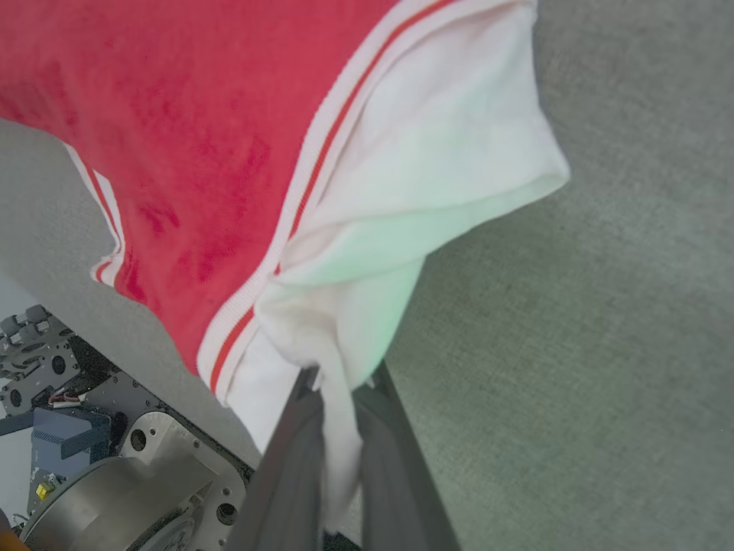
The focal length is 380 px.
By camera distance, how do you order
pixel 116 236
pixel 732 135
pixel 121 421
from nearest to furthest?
pixel 732 135 → pixel 116 236 → pixel 121 421

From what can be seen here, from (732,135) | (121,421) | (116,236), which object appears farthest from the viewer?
(121,421)

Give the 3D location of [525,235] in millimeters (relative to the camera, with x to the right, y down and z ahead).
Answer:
(52, -13, 129)

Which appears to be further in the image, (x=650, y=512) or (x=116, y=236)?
(x=116, y=236)

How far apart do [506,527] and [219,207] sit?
0.515 feet

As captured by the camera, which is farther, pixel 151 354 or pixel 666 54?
pixel 151 354

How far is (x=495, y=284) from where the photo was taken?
132 millimetres

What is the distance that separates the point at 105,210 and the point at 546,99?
189 millimetres

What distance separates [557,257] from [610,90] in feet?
0.175

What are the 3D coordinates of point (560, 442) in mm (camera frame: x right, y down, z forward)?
(64, 56, 132)

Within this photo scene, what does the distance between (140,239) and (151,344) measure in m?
0.055

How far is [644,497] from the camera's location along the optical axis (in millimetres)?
127

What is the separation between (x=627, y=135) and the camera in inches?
4.79

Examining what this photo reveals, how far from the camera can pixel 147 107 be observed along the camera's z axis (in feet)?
0.490

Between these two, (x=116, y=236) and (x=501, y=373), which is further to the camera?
(x=116, y=236)

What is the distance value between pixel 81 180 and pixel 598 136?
8.68 inches

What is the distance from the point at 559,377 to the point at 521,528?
56 mm

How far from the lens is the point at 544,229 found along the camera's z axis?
0.128 m

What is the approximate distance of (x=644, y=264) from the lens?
0.124 m

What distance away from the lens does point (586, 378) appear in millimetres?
129

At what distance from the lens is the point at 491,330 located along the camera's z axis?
0.440 ft

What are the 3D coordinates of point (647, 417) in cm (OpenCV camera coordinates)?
(8.8, 4.5, 12.6)

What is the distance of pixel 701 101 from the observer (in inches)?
4.64
